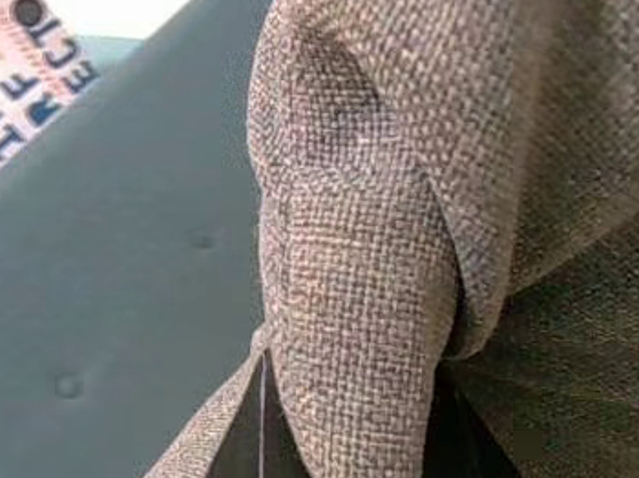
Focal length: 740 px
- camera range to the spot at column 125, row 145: 31.8 in.
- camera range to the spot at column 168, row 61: 33.7 in.
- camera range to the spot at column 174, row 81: 33.5 in.
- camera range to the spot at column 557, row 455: 3.9 in.
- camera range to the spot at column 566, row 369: 3.7 in.
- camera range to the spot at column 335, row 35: 2.6 in.
